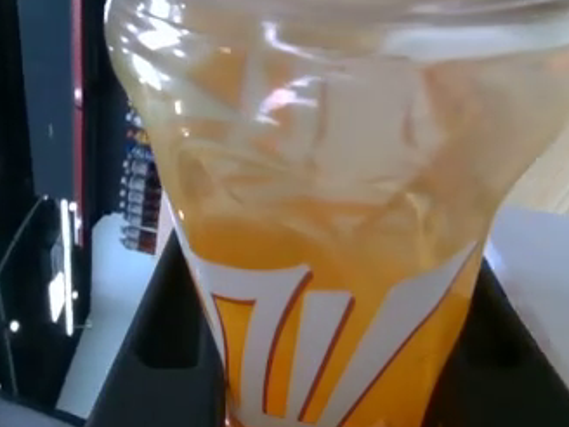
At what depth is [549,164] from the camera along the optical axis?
26.6 centimetres

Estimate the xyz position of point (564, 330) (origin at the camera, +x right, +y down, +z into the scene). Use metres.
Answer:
(0.064, 0.027, 0.132)

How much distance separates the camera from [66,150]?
229.3 cm

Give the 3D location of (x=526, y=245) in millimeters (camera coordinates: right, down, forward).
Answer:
(67, 9, 159)

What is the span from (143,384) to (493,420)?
46 millimetres

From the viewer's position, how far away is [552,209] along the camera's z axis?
0.805ft

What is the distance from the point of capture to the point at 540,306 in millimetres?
137

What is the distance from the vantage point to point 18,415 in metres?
0.68

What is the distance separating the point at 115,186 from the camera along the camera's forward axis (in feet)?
7.56

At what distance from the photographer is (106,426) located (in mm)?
70

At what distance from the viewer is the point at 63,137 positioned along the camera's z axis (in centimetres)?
226.7

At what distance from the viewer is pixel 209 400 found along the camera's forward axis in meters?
0.07

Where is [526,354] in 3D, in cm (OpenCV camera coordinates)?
(3.5, 2.0, 8.2)
